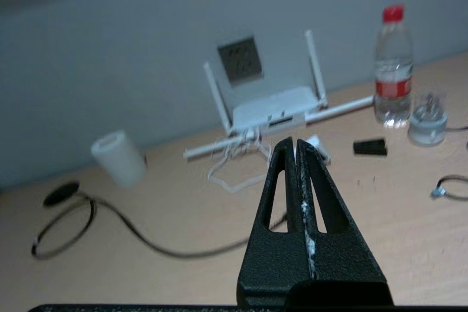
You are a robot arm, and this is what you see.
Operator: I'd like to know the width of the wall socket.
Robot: A grasp on the wall socket requires a jaw opening of about 9.2cm.
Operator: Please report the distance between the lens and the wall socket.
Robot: The wall socket appears at a camera distance of 70.3cm.
